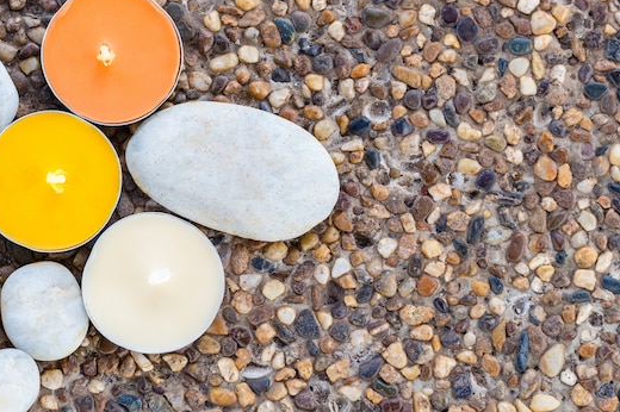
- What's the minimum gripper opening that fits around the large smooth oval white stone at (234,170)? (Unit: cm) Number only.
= 3.4
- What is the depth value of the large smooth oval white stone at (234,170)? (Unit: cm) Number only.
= 37.5
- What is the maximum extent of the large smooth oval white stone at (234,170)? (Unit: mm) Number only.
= 59
